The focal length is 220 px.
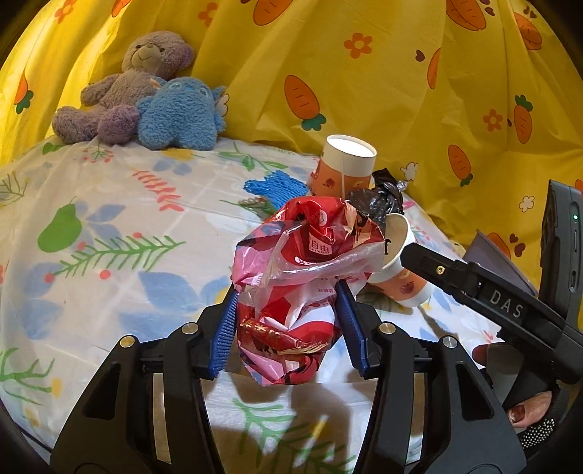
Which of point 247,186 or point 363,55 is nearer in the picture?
point 247,186

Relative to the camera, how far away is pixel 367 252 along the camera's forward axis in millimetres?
97

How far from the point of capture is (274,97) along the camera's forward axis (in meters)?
0.461

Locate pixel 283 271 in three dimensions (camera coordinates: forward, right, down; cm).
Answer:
(9.5, -0.2, 1.7)

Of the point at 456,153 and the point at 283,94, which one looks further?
the point at 456,153

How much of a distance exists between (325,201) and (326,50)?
0.553m

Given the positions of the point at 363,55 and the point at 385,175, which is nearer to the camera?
the point at 385,175

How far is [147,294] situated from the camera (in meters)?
0.134

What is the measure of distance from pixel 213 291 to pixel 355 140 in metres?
0.200

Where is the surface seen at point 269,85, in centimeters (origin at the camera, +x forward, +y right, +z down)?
(38.7, -3.9, -30.6)

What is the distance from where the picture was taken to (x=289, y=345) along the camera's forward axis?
3.33 inches

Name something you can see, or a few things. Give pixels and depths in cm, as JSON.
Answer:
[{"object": "bed", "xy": [109, 226], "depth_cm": 16.7}, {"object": "yellow carrot-print curtain", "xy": [382, 72], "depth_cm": 40.0}, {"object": "red plastic bag", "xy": [291, 276], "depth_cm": 9.5}]

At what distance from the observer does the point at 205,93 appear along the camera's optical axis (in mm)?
394

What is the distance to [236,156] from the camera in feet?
1.345

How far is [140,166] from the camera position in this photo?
0.276 meters

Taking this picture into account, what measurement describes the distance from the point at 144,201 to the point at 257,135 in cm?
32.8

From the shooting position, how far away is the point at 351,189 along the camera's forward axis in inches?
8.13

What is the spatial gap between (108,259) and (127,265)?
21 mm
